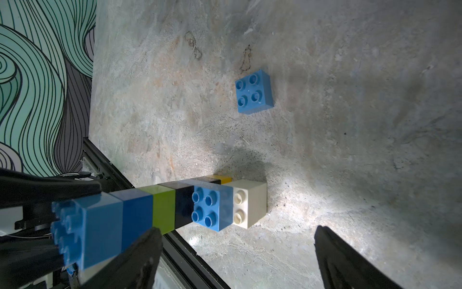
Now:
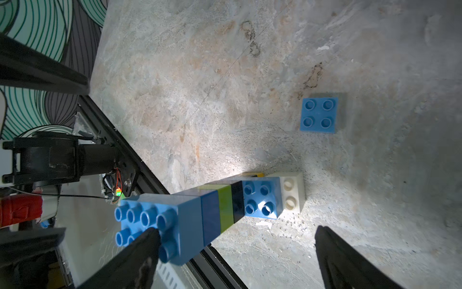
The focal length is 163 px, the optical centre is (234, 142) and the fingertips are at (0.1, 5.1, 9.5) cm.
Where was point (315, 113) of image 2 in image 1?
[245, 91]
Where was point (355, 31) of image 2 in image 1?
[269, 6]
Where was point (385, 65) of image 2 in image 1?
[300, 26]
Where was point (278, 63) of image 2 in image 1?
[217, 59]
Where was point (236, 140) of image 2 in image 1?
[199, 141]
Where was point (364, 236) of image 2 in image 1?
[323, 203]
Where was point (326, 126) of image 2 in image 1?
[256, 99]
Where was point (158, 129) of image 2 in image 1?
[140, 152]
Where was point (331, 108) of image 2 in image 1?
[256, 81]
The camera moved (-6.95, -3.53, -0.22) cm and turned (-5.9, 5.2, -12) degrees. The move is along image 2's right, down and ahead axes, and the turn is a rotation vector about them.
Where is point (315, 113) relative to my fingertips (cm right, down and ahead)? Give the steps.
In image 1: (245, 91)
Lens distortion: small
Corrected for the turn = (245, 91) rotated by (5.9, -5.2, 12) degrees = (243, 74)
Parallax in x = 243 - 315 = -72 px
Pixels from centre = 243 - 234 = 9 px
Depth = (focal length × move right - pixels from centre × move ahead) / parallax = (163 × (-6.95) - 9 × (-0.22)) / (-72) = (-1132.85 - (-1.98)) / (-72) = -1130.87 / (-72) = 15.7 cm
Right of the camera ≈ 7.7 cm
Down from the camera ≈ -2.6 cm
Offset = (right, down, depth) - fingertips = (7.7, -2.6, 15.7) - (0.1, 5.1, 9.5) = (7.6, -7.7, 6.2) cm
Between the fingers? no
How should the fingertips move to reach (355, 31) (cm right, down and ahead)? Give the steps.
In image 1: (269, 6)
Lens distortion: small
Corrected for the turn = (269, 6) rotated by (5.9, -5.2, 12) degrees = (287, -11)
Parallax in x = 287 - 355 = -68 px
Pixels from centre = 287 - 234 = 53 px
Depth = (focal length × move right - pixels from centre × move ahead) / parallax = (163 × (-6.95) - 53 × (-0.22)) / (-68) = (-1132.85 - (-11.66)) / (-68) = -1121.19 / (-68) = 16.5 cm
Right of the camera ≈ 12.3 cm
Down from the camera ≈ -10.6 cm
Offset = (right, down, depth) - fingertips = (12.3, -10.6, 16.5) - (0.1, 5.1, 9.5) = (12.2, -15.7, 7.0) cm
Between the fingers? no
